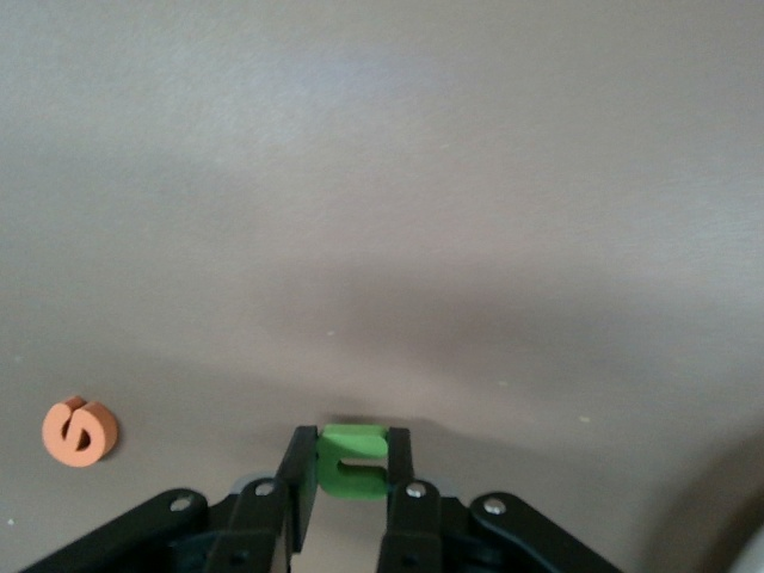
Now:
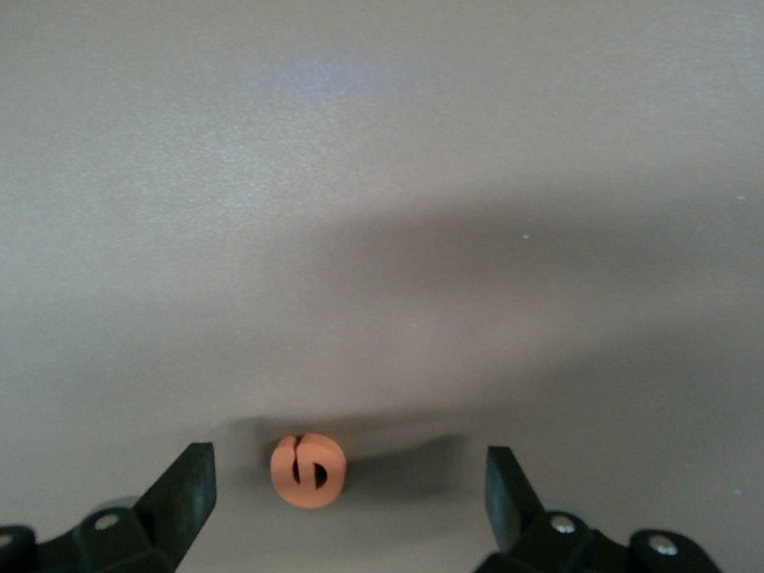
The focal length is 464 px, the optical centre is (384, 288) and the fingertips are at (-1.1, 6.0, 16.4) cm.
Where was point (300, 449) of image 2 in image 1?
[76, 412]
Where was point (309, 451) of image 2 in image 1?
[83, 418]
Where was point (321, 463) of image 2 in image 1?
[87, 429]
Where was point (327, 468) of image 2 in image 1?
[92, 435]
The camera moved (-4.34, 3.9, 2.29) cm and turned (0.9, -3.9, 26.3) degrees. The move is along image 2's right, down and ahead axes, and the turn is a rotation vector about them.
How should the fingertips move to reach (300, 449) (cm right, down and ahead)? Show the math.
In image 1: (76, 412)
Lens distortion: small
Without the rotation = (76, 412) rotated by (-0.9, 3.9, -26.3) degrees = (201, 528)
Parallax in x = 201 − 300 = -99 px
Pixels from centre = 201 − 384 = -183 px
Depth = (focal length × move right − pixels from centre × move ahead) / parallax = (464 × (-4.34) − (-183) × 2.29) / (-99) = (-2013.76 − (-419.07)) / (-99) = -1594.69 / (-99) = 16.1 cm
Right of the camera = (x − centre x) × depth / focal length = (300 − 384) × 16.1 / 464 = -2.9 cm
Down from the camera = (y − centre y) × depth / focal length = (449 − 288) × 16.1 / 464 = 5.6 cm
From the fingertips = (right, down, depth) − fingertips = (-2.9, 5.6, 16.1) − (-1.1, 6.0, 16.4) = (-1.8, -0.4, -0.3) cm
Would closing now pinch that exact spot? yes
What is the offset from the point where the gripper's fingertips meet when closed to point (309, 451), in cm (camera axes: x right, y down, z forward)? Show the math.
In image 1: (83, 418)
Lens distortion: small
Without the rotation = (83, 418) rotated by (-0.9, 3.9, -26.3) degrees = (210, 531)
Parallax in x = 210 − 309 = -99 px
Pixels from centre = 210 − 384 = -174 px
Depth = (focal length × move right − pixels from centre × move ahead) / parallax = (464 × (-4.34) − (-174) × 2.29) / (-99) = (-2013.76 − (-398.46)) / (-99) = -1615.3 / (-99) = 16.3 cm
Right of the camera = (x − centre x) × depth / focal length = (309 − 384) × 16.3 / 464 = -2.6 cm
Down from the camera = (y − centre y) × depth / focal length = (451 − 288) × 16.3 / 464 = 5.7 cm
From the fingertips = (right, down, depth) − fingertips = (-2.6, 5.7, 16.3) − (-1.1, 6.0, 16.4) = (-1.5, -0.3, -0.1) cm
Would closing now pinch that exact spot? yes
